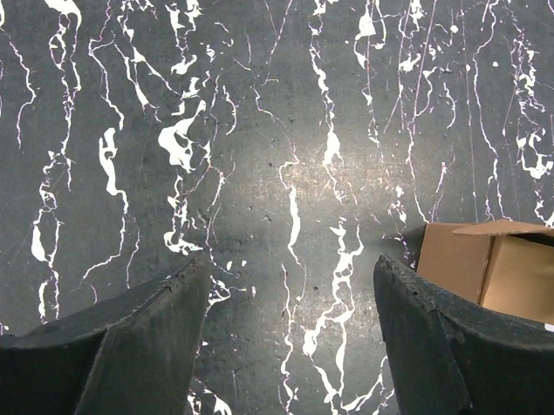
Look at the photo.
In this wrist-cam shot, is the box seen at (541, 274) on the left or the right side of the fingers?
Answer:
Right.
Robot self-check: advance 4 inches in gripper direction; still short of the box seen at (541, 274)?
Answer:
Nope.
